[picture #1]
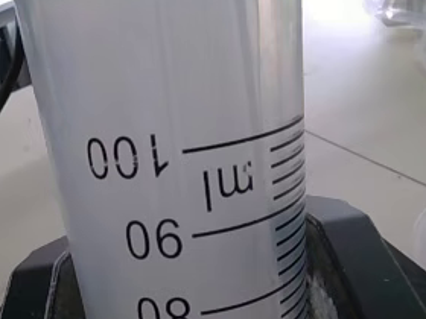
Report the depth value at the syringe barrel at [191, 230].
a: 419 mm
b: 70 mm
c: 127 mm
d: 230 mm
b: 70 mm
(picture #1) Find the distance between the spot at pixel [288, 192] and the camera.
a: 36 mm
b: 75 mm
b: 75 mm
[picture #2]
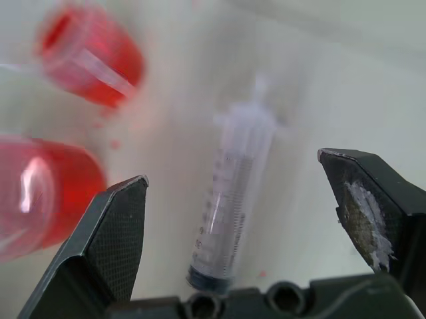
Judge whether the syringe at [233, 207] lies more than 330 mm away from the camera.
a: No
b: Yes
a: No
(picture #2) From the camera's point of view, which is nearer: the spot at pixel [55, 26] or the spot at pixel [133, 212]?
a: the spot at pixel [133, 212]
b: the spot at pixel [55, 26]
a: the spot at pixel [133, 212]
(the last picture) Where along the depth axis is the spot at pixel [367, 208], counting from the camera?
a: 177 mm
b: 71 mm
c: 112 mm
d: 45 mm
b: 71 mm
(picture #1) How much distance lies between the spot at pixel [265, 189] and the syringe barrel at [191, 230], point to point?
10 mm
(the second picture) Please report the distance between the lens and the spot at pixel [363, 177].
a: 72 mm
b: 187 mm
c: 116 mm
a: 72 mm
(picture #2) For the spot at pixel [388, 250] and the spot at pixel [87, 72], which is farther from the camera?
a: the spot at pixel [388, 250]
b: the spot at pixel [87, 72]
b: the spot at pixel [87, 72]
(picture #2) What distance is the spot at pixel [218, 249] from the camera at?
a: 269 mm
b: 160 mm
b: 160 mm
